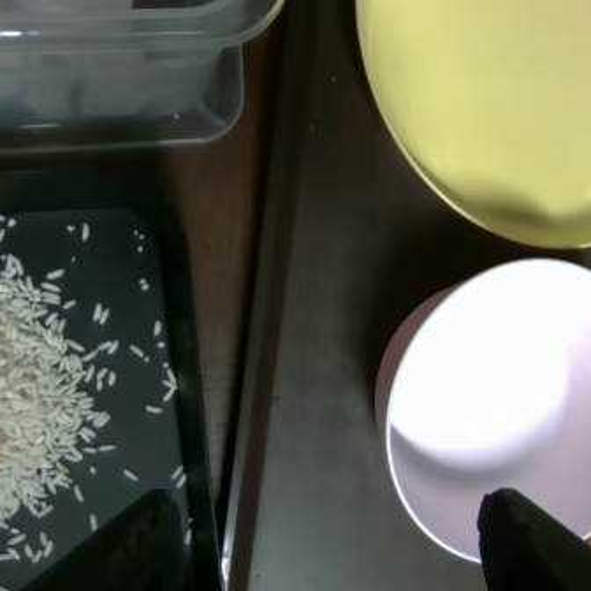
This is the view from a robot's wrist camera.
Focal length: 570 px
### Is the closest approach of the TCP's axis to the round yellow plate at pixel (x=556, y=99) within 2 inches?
no

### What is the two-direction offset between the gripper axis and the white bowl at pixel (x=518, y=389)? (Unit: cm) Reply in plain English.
The in-plane displacement from the gripper axis to the white bowl at pixel (x=518, y=389) amounts to 9.0 centimetres to the right and 7.7 centimetres down.

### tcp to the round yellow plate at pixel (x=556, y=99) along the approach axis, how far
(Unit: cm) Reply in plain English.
The remaining forward travel before the fingers are even with the round yellow plate at pixel (x=556, y=99) is 20.5 centimetres.

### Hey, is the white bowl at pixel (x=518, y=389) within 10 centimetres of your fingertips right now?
no

